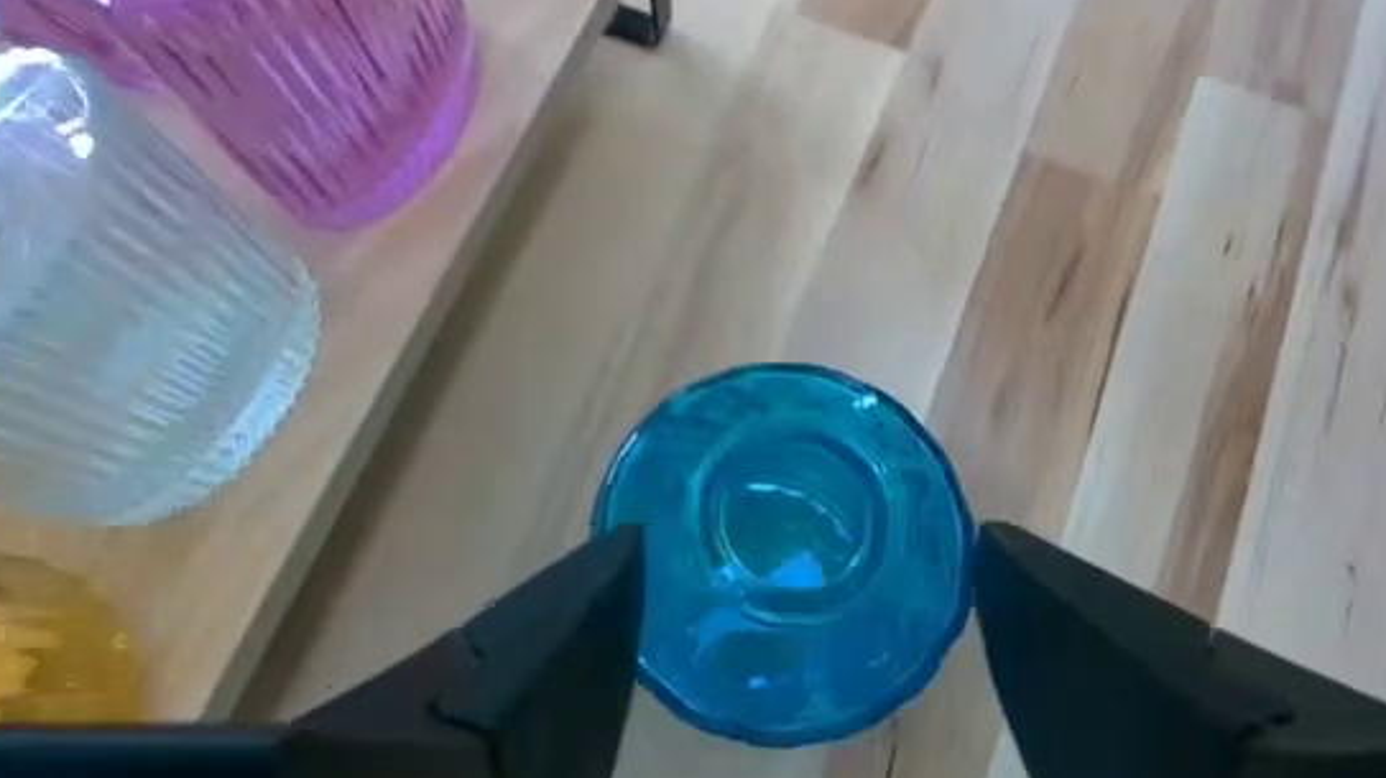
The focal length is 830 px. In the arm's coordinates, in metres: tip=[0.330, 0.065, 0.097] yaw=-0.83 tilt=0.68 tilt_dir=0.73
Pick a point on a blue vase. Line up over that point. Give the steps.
Blue vase: pixel (787, 554)
Spot straight below the gripper: (819, 569)
Error right in the image ≈ -0.004 m
Error up in the image ≈ 0.002 m
Image right, in the arm's axes = (cos(yaw), sin(yaw)) = (cos(-0.83), sin(-0.83)) = (0.675, -0.738)
Image up, in the arm's axes = (-sin(yaw), cos(yaw)) = (0.738, 0.675)
Move = error right × image right + error up × image up = -0.004 × (0.675, -0.738) + 0.002 × (0.738, 0.675) = (-0.001, 0.004) m
New position = tip + move = (0.330, 0.065) + (-0.001, 0.004) = (0.329, 0.069) m
Distance to move = √((-0.001)² + 0.004²) = 0.004 m
Lined up before moving (within 0.02 m)? 0.004 < 0.02, so yes
